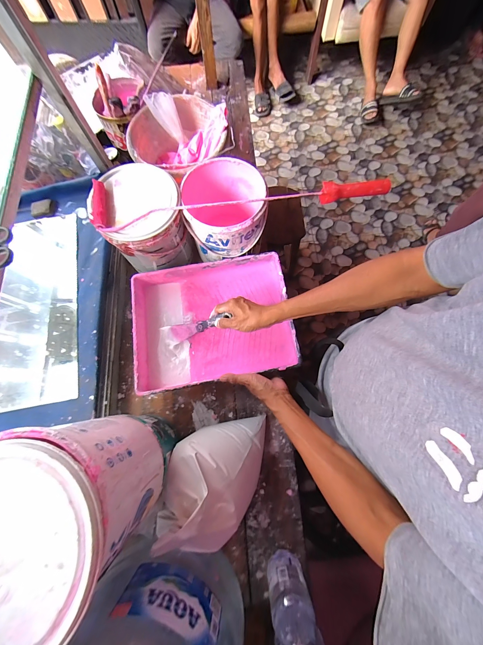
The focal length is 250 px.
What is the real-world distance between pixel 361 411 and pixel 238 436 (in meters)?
0.287

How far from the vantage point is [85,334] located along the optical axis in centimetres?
57.9

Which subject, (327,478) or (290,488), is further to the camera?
(290,488)

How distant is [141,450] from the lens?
0.350 metres

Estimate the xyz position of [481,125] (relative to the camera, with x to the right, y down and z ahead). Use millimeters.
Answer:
(1771, -1459, 1796)

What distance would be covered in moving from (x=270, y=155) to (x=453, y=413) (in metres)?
1.954

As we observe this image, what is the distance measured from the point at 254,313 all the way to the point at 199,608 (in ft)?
1.401

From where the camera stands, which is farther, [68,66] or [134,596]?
[68,66]

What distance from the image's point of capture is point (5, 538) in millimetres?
215

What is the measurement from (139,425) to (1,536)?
203mm

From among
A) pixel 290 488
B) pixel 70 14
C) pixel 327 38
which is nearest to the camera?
pixel 290 488

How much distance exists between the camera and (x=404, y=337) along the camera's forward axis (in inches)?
11.59

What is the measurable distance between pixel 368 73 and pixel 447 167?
92.8 centimetres

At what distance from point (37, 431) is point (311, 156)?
205.1cm

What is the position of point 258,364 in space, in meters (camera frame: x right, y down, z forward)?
(0.037, 0.092, 0.546)

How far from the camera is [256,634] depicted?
1.417 ft

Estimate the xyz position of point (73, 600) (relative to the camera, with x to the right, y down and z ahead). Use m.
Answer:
(-0.139, 0.229, 0.206)

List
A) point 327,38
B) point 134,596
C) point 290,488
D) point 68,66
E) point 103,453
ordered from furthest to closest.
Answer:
point 327,38, point 68,66, point 290,488, point 134,596, point 103,453

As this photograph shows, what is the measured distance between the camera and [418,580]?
20.8 centimetres

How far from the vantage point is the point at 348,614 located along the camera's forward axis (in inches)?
34.98

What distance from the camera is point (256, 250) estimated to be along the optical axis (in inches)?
25.33

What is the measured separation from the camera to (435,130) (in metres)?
1.787

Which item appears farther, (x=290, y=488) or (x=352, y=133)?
(x=352, y=133)
